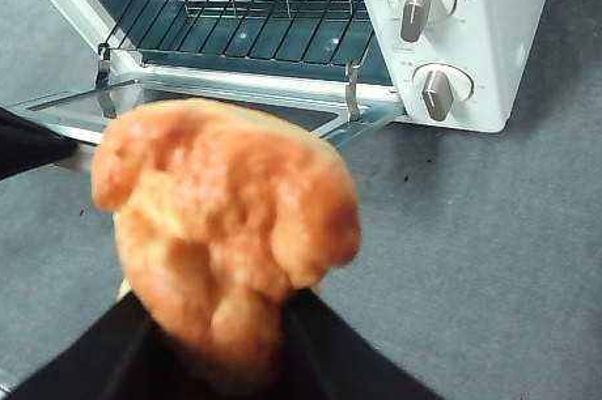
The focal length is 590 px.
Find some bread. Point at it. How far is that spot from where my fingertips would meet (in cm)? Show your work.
Where the fingertips would meet: pixel (220, 280), depth ≈ 12.3 cm
Bread: pixel (233, 203), depth ≈ 9.1 cm
Forward = object depth − fingertip depth = 9.1 − 12.3 = -3.2 cm
Right of the fingertips ≈ 0.2 cm
Down from the fingertips ≈ -2.0 cm
Total distance = √(forward² + right² + down²) = √((-3.2)² + 0.2² + (-2.0)²) = 3.8 cm
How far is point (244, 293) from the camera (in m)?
0.091
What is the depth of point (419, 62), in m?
0.366
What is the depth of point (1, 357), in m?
0.506
